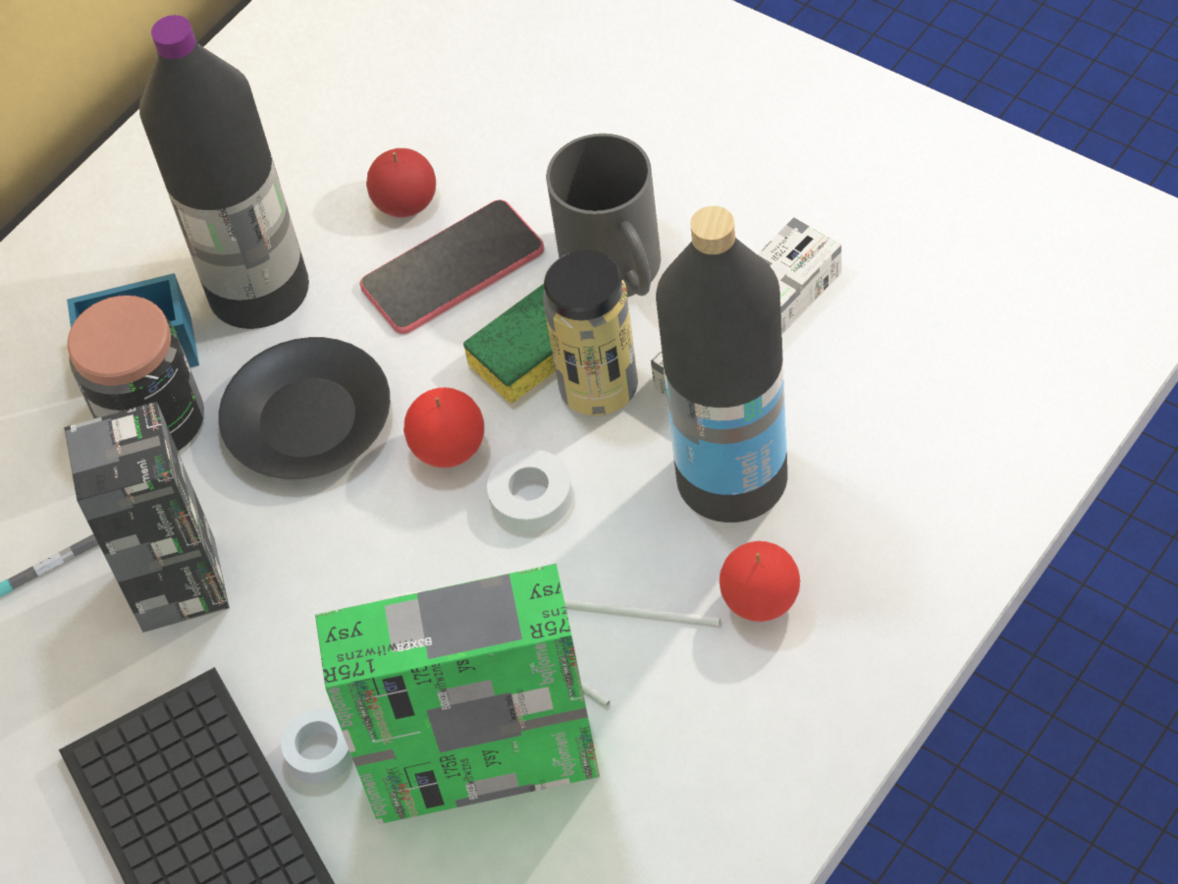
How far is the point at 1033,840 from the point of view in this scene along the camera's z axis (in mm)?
2375

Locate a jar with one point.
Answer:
[134,364]

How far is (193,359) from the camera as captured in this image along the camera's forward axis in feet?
6.396

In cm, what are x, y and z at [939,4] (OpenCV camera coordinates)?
(45.6, -56.8, 304.1)

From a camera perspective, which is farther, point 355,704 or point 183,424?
point 183,424

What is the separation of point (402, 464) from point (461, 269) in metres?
0.195

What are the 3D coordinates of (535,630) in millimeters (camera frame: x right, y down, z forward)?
(-35, 124, 1542)

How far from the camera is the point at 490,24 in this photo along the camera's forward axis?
2150mm

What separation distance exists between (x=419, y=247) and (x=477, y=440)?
229 millimetres

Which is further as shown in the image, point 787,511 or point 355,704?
point 787,511

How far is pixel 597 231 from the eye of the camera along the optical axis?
1.881 metres

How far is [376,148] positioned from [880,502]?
1.890 feet

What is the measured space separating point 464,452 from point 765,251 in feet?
0.992

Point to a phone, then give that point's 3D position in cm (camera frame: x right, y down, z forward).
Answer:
(452, 266), at (-11.6, -14.8, 198.1)

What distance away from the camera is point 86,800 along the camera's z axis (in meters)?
1.720

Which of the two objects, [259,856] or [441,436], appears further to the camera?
[441,436]

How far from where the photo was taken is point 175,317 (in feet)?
6.488

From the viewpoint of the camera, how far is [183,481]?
173.1cm

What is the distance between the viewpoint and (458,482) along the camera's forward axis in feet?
6.121
